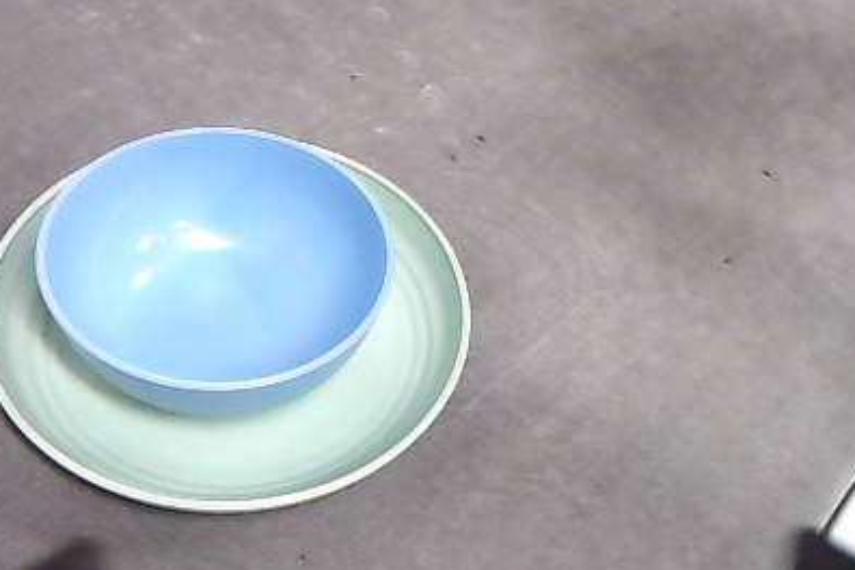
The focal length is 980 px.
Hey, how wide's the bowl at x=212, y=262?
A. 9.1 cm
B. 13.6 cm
B. 13.6 cm
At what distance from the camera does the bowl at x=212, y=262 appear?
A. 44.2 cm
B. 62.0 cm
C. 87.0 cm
A. 44.2 cm
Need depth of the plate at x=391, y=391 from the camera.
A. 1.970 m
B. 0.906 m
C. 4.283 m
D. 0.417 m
D. 0.417 m
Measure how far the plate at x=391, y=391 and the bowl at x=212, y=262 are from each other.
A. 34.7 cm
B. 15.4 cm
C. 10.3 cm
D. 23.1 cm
C. 10.3 cm
